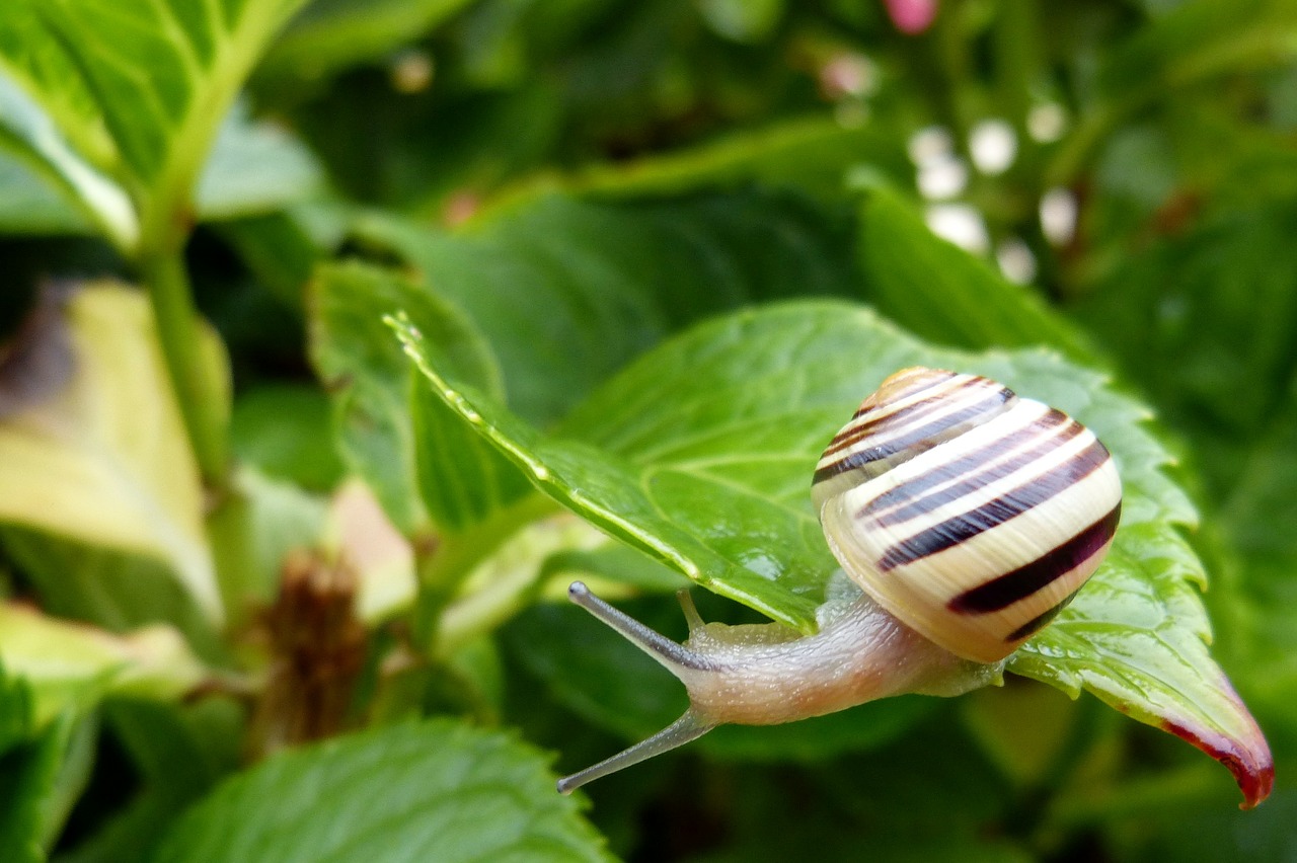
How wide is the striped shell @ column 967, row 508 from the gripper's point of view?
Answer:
Roughly 1.9 cm.
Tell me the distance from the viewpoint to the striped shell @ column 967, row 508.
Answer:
Roughly 9.8 cm.
